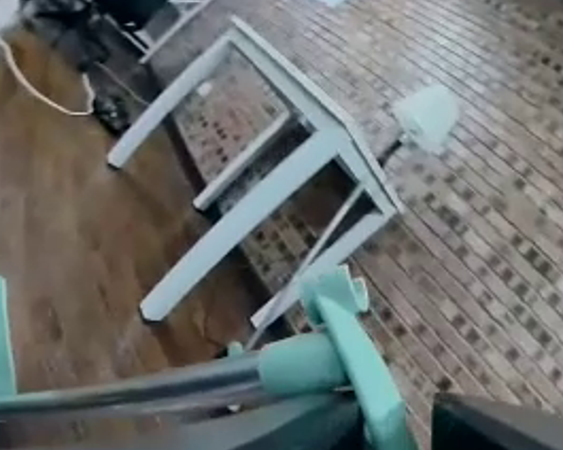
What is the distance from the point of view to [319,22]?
5.982ft

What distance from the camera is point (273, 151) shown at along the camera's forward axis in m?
1.64

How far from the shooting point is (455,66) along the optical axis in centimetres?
124.8

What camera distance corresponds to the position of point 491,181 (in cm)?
101.7

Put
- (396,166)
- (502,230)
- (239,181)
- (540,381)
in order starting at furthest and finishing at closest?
(239,181) > (396,166) > (502,230) > (540,381)

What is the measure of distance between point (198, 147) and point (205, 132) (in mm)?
100

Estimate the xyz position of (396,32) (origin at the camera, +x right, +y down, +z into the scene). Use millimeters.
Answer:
(543, -1045, 1493)

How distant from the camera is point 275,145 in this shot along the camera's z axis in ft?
5.38

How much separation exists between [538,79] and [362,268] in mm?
1147

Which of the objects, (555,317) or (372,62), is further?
(372,62)

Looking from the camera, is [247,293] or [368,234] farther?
[247,293]

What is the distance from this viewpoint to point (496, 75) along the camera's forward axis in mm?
1128

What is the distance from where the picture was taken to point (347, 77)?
5.089 ft

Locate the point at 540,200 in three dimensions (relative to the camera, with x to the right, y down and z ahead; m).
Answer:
(0.916, -0.096, 0.894)

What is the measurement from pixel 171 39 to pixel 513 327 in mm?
3287

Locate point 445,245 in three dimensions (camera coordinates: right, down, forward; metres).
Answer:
(0.583, 0.075, 1.052)

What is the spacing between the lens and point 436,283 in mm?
1027

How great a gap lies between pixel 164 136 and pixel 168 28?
4.702 feet

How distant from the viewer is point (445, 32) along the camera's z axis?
52.69 inches

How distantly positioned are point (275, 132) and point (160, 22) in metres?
2.28

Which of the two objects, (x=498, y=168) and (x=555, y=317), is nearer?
(x=555, y=317)

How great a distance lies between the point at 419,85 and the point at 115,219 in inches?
52.73

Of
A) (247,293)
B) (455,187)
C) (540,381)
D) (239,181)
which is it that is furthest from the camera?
(239,181)
